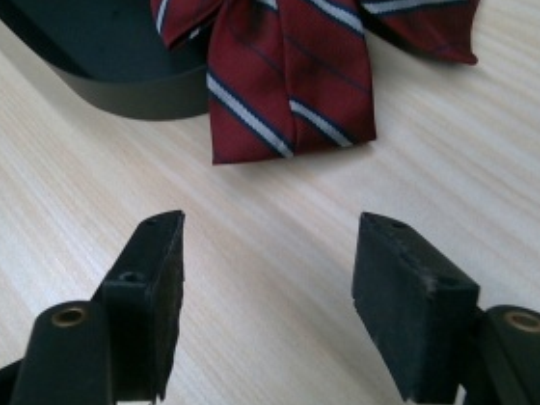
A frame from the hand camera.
From this vantage point, how far off is point [340, 313]? (Unit: cm) A rough figure will do.
Answer:
15 centimeters
Which one is closer to the lens, point [380, 51] or point [232, 296], in this image?
Answer:
Point [232, 296]
Find the depth of point [263, 344]. (Unit: cm) A rough figure will do.
Answer:
15 centimeters
Which of these is closer to the viewer: point [112, 35] or point [222, 2]?
Answer:
Point [222, 2]
Point [340, 313] from point [112, 35], distance? (Unit: cm) A rough figure will do.
Answer:
17 centimeters
Give me the range from the camera to point [265, 326]. (Unit: cm) A rough figure will do.
Answer:
15 centimeters
